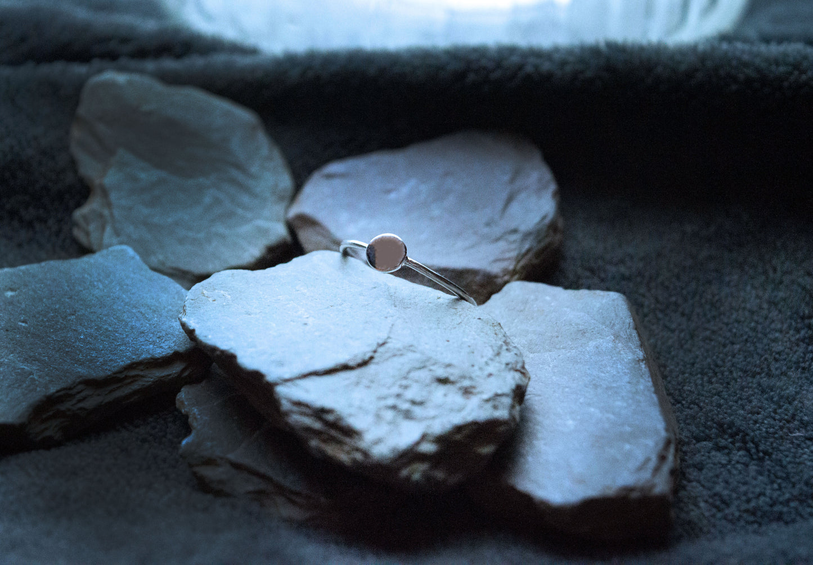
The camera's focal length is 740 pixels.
<question>Work out how far the stone in background seen at [441, 207] is from the camera's viewpoint. Measure in cm. Roughly is fine. Spell it out.</question>
<answer>thirteen centimetres</answer>
<question>Check the length of the slate rock seen at [363, 365]. Measure in cm. Roughly is fine. Spell it out.</question>
<answer>four centimetres</answer>
<question>Before I go further, how long is the silver ring seen at [398, 258]? Measure in cm. Roughly is fine. Spell it out.</question>
<answer>two centimetres</answer>
